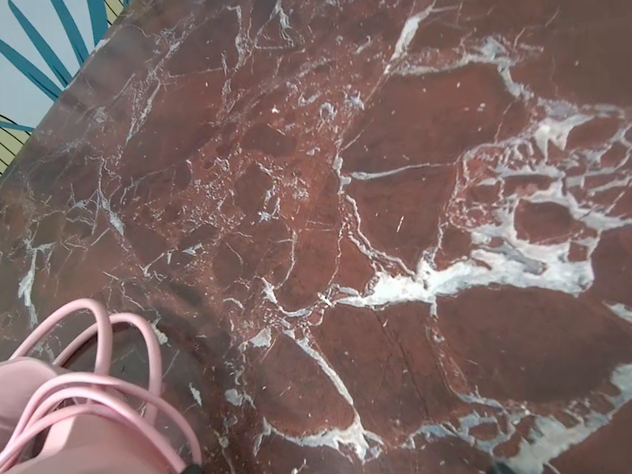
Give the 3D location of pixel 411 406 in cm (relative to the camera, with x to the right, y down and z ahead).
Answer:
(4.1, 6.8, 15.9)

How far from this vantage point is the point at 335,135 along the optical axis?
25.1 centimetres

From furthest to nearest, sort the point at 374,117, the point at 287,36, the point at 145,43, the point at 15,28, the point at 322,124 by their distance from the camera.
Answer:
the point at 15,28, the point at 145,43, the point at 287,36, the point at 322,124, the point at 374,117

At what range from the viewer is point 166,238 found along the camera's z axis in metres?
0.294

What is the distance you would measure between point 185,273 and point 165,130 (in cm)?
15.5

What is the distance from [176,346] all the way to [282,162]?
5.11 inches

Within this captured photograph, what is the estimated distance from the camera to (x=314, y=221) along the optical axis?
0.229 metres

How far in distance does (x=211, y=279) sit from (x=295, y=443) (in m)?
0.114

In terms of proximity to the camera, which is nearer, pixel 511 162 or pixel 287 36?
pixel 511 162

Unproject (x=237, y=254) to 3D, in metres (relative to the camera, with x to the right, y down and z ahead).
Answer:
(-0.049, 0.011, 0.250)

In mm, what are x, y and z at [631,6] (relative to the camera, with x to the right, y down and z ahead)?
(156, -106, 186)

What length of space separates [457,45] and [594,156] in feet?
0.349

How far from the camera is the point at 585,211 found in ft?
0.513

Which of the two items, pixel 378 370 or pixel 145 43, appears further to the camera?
pixel 145 43

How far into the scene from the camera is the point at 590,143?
168 millimetres

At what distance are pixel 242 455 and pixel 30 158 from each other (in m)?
0.473

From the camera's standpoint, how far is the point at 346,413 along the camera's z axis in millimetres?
171

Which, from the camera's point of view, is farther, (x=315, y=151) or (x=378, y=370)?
(x=315, y=151)

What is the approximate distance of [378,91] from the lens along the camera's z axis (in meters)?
0.248

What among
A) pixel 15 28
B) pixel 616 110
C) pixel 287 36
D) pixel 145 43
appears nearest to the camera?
pixel 616 110

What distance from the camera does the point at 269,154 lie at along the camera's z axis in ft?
0.904

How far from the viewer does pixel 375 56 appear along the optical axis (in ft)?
0.866

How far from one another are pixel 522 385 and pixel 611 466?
3.5cm
